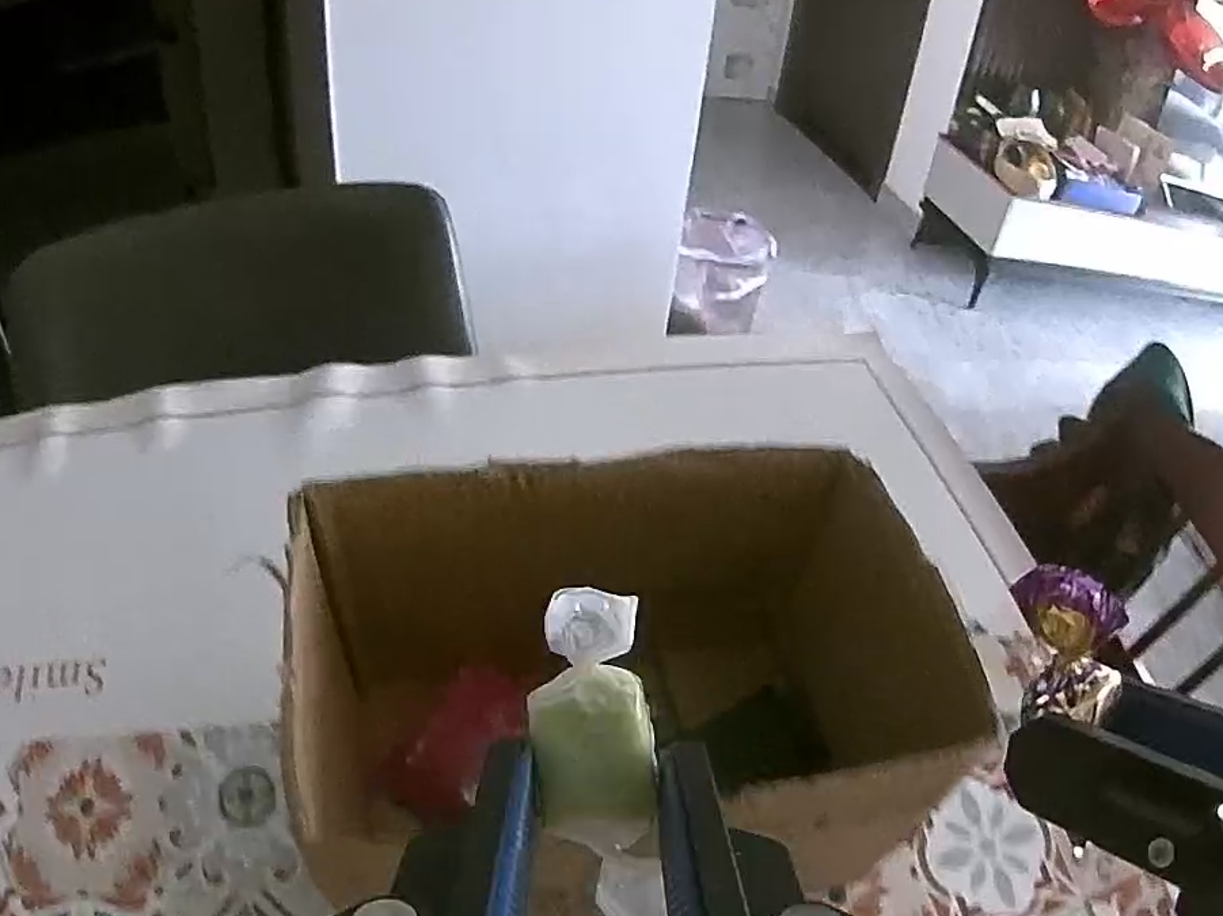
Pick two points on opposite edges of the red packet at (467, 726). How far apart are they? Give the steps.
True size ≈ 7.9 cm
Edges: (405, 810), (507, 675)
Size in the image = √((507 − 405)² + (810 − 675)²) = 169 px
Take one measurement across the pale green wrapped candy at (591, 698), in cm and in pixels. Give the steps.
True size ≈ 3.5 cm
Edges: (591, 588), (591, 818)
Size in the image = 818 − 588 = 230 px
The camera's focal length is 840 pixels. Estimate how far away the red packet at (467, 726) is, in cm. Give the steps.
Depth = focal length × true size / size in the image = 840 × 7.9 / 169 = 39.3 cm
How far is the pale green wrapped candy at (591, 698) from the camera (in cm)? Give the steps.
Depth = focal length × true size / size in the image = 840 × 3.5 / 230 = 12.8 cm
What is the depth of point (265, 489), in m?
0.506
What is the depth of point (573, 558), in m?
0.356
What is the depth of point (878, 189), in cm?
256.8
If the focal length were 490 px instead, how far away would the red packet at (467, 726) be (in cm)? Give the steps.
Depth = focal length × true size / size in the image = 490 × 7.9 / 169 = 22.9 cm
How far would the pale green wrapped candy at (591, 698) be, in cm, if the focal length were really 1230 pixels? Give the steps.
Depth = focal length × true size / size in the image = 1230 × 3.5 / 230 = 18.7 cm
